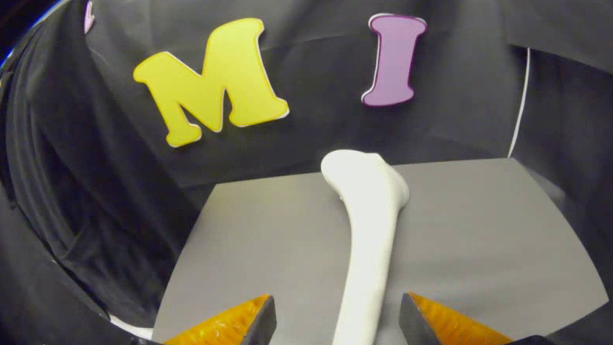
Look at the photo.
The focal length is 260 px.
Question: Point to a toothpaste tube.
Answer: Can't see any toothpaste tube

Question: Depth estimate for the grey table near <499, 245>, please. Use mm.
Answer: 203

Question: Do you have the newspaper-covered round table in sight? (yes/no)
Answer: No

Question: Where along the depth axis is pixel <157, 277>, counting from the camera? Use mm.
Answer: 252

